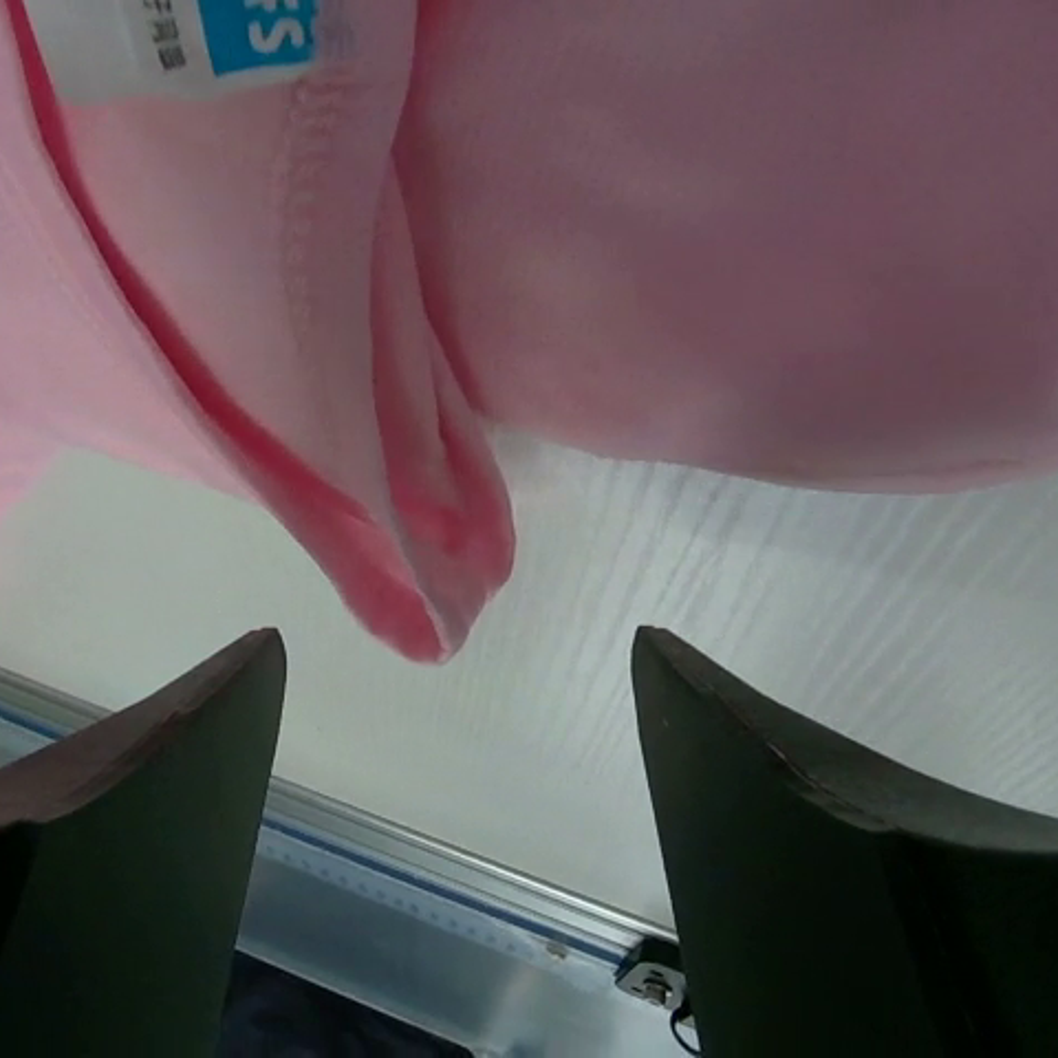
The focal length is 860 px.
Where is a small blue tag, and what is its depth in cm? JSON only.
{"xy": [252, 34], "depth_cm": 8.6}
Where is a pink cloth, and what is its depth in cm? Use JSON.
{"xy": [836, 243], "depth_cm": 10.4}
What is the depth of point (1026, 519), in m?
0.136
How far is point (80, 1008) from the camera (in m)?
0.072
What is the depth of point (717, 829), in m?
0.100
